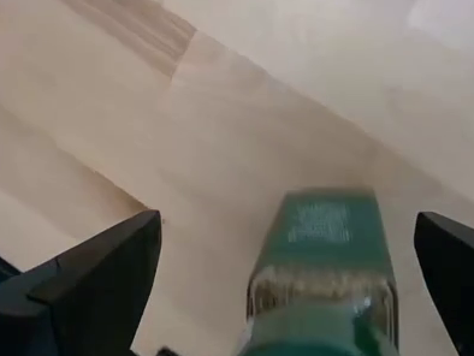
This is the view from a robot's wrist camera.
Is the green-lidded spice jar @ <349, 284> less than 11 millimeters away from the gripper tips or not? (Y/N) N
